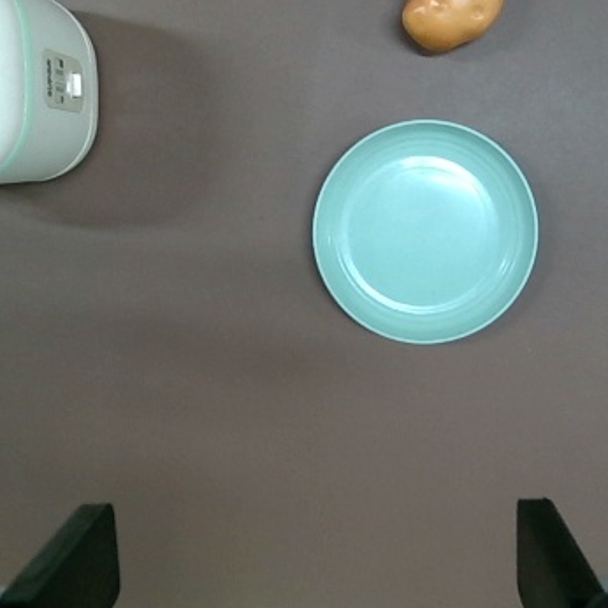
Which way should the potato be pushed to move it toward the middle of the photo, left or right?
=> Left
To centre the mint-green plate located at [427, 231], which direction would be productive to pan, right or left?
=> Right
